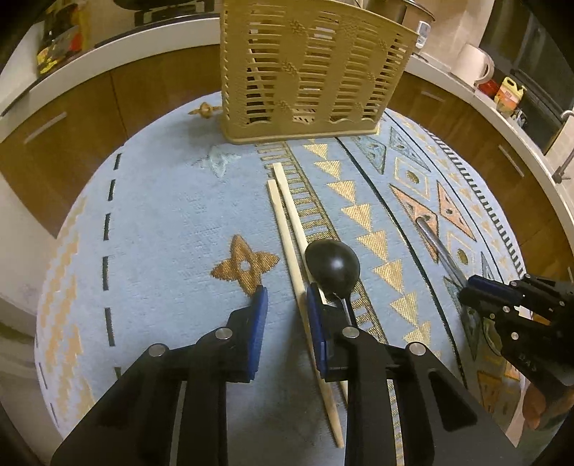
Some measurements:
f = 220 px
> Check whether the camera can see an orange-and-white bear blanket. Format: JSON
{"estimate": false}
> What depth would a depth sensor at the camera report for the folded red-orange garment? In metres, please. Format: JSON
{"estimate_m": null}
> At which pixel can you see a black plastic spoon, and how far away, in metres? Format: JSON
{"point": [332, 267], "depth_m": 0.134}
